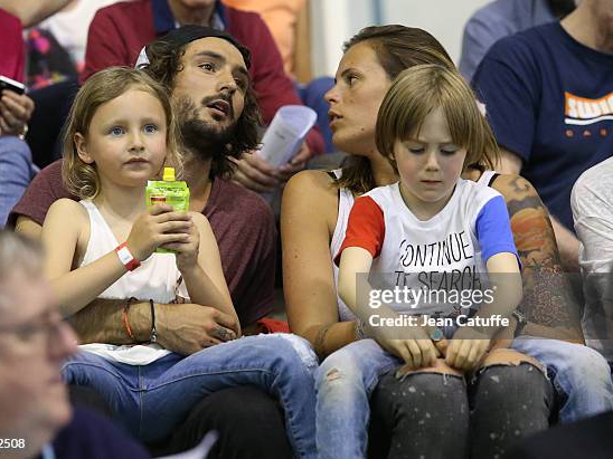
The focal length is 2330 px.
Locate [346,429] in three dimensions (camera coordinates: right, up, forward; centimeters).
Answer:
(7, -35, 413)

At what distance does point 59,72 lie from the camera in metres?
8.16

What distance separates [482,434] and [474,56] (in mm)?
3510

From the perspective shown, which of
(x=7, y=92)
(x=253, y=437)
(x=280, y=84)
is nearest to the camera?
(x=253, y=437)

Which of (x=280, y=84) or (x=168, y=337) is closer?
(x=168, y=337)

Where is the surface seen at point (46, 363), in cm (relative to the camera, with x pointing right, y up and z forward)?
(-31, -16, 281)

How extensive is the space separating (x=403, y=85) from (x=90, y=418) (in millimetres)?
1653

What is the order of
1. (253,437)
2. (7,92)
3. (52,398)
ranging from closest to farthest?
1. (52,398)
2. (253,437)
3. (7,92)

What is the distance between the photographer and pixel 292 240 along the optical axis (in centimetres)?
513

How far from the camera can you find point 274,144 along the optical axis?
245 inches

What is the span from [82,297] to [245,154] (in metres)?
1.79

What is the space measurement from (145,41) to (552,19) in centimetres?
164

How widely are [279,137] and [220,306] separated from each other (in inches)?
59.9

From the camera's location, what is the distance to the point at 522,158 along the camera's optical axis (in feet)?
20.1

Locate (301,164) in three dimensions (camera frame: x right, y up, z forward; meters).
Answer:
(-0.01, 0.18, 6.47)

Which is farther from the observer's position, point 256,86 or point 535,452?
point 256,86

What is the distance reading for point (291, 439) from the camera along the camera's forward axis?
4363 mm

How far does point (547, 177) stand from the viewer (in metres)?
6.20

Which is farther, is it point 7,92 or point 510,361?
point 7,92

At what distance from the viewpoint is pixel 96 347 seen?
455 cm

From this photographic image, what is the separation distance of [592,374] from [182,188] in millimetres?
867

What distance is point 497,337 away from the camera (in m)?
4.40

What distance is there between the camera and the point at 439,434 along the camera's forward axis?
4083mm
